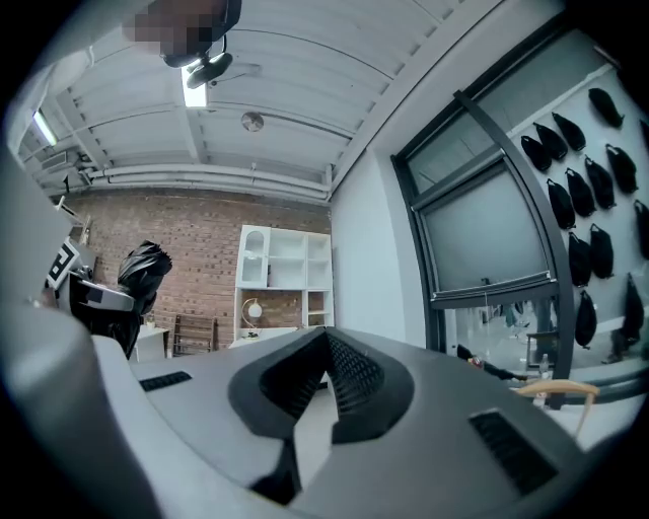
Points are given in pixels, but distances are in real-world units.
Q: Between the spot at pixel (371, 306) and the spot at pixel (366, 286), what's the distance?
A: About 0.20 metres apart.
Q: The spot at pixel (280, 157): less than 0.8 metres from camera? True or false?
A: False.
Q: Give an estimate of the distance between the spot at pixel (220, 328) and the spot at pixel (280, 157).
A: Estimated: 2.34 metres.
Q: How much extra depth does the spot at pixel (366, 286) have over the spot at pixel (421, 300)?
A: Looks like 0.32 metres.
Q: how far away is the spot at pixel (371, 306) from the camera in this shot
A: Roughly 1.33 metres.
Q: Can you tell me whether the spot at pixel (389, 231) or the spot at pixel (220, 328) is closer to the camera?
A: The spot at pixel (389, 231).
